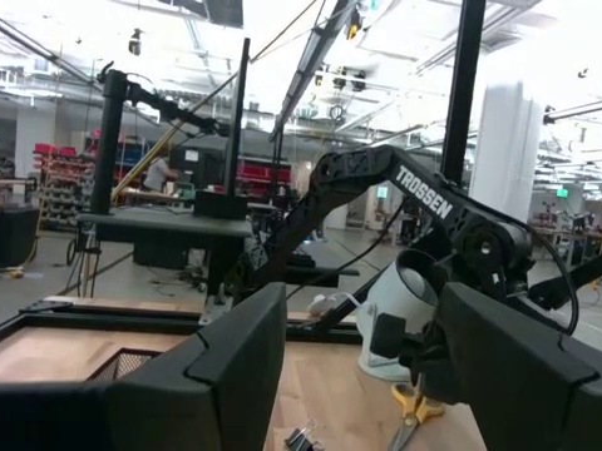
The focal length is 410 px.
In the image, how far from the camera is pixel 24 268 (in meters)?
3.913

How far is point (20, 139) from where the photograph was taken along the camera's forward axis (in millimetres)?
4871

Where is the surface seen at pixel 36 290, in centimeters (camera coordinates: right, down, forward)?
(-215.3, 53.0, 345.1)

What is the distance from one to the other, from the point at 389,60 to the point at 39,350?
5.006 meters

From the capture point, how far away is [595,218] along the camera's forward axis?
4.848 m

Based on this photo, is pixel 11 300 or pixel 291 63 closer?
pixel 11 300

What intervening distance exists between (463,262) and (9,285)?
13.251ft

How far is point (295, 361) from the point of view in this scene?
678 millimetres

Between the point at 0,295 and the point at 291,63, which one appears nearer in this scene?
the point at 0,295

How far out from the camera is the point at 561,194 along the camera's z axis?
16.474 ft

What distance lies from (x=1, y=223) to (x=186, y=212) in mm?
3244

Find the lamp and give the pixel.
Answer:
(401, 312)

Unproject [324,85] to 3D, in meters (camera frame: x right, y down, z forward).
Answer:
(0.300, -1.758, 5.110)

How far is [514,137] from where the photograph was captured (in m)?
3.679

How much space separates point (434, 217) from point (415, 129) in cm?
484.7

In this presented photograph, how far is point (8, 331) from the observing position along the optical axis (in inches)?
25.57

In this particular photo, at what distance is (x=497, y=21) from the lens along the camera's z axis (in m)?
3.288

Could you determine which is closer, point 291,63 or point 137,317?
point 137,317
